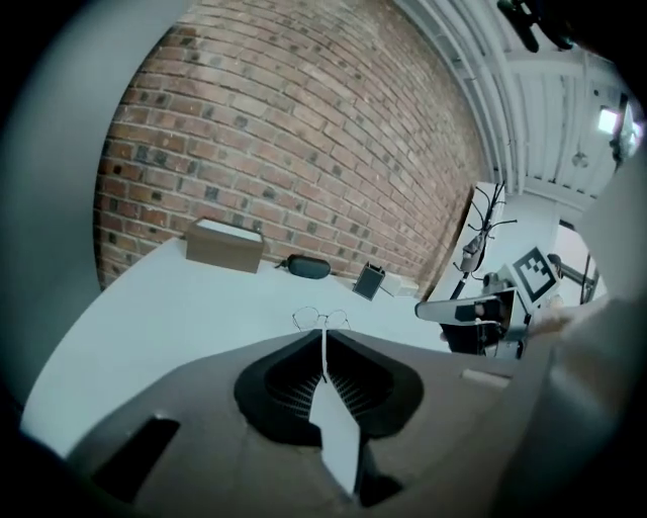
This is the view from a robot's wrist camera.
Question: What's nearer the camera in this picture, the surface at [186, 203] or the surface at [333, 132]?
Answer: The surface at [186, 203].

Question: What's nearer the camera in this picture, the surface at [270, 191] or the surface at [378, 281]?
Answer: The surface at [270, 191].

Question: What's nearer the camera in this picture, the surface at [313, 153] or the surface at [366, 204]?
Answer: The surface at [313, 153].

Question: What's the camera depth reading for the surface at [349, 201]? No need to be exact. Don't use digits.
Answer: Sixty centimetres.

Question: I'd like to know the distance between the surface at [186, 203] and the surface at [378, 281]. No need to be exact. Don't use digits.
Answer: Seventy centimetres.

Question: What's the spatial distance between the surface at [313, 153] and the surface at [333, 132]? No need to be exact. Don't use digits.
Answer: Eleven centimetres.

